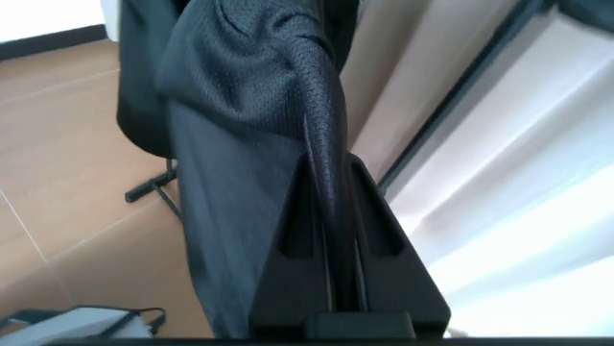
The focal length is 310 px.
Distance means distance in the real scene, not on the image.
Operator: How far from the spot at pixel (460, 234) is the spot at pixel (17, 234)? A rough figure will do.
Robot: ~139 cm
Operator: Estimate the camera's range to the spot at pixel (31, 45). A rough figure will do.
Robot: It's 141 cm away.
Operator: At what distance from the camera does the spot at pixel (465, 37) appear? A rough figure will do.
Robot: It's roughly 54 cm from the lens.
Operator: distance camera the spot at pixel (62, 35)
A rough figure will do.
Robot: The camera is 150 cm from the spot at pixel (62, 35).
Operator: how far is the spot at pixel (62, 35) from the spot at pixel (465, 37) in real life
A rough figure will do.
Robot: Best guess: 181 cm.
